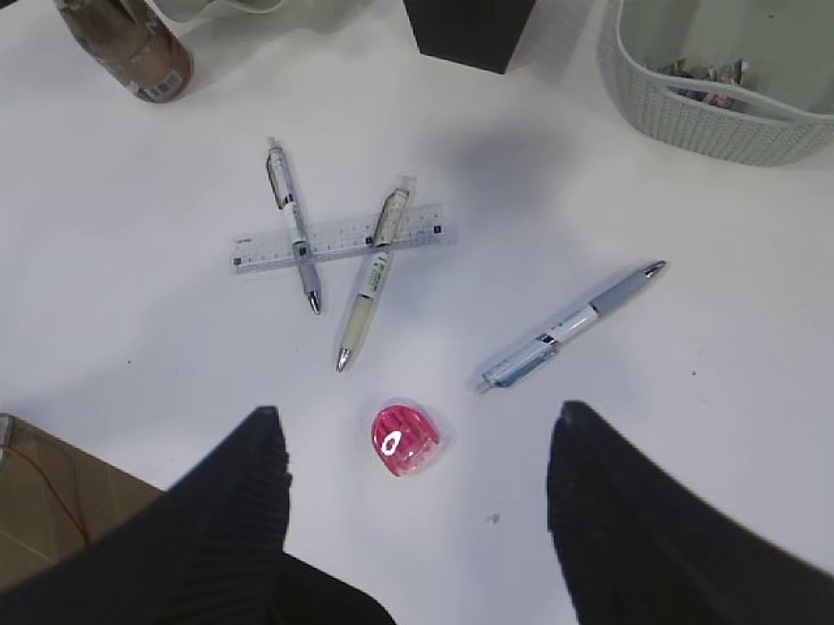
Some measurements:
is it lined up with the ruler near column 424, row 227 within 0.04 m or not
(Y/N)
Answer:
N
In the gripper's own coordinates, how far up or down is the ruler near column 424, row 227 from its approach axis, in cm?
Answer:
7.6 cm down
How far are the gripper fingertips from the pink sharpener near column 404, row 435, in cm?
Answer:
29.2 cm
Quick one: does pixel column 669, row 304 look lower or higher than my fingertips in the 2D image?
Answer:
higher
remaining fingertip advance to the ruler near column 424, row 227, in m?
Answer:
0.332 m
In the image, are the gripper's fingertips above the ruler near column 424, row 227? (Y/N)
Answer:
N
